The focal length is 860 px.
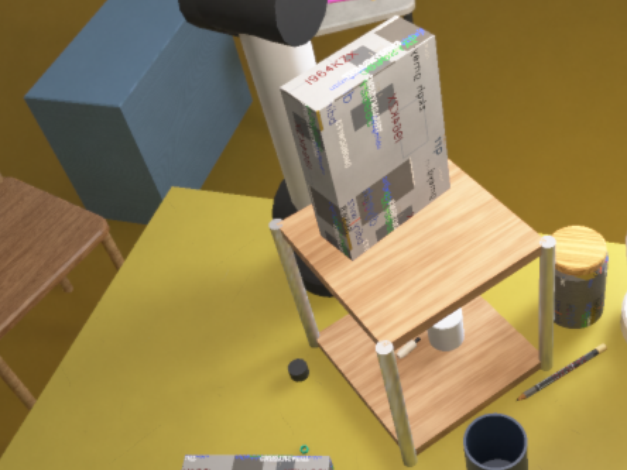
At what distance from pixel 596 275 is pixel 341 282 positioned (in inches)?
13.50

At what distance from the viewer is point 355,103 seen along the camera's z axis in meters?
0.835

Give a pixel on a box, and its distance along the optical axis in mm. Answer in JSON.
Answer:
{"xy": [370, 134], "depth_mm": 873}

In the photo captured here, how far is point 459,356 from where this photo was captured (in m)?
1.123

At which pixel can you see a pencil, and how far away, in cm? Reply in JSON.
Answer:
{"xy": [562, 371], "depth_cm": 108.4}

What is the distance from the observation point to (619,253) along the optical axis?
1206 millimetres

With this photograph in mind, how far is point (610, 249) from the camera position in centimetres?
121.4

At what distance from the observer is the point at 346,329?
1190mm

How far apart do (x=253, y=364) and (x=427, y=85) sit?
1.649ft

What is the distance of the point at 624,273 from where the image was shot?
1.180 meters

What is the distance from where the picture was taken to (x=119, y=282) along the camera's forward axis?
1359 mm

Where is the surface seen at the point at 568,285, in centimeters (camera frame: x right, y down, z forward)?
(32.4, 6.5, 106.6)

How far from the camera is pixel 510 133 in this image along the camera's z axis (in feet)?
9.050

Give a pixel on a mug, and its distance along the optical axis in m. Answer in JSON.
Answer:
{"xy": [496, 450], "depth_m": 1.012}

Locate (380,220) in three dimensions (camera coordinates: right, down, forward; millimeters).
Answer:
(76, -16, 958)
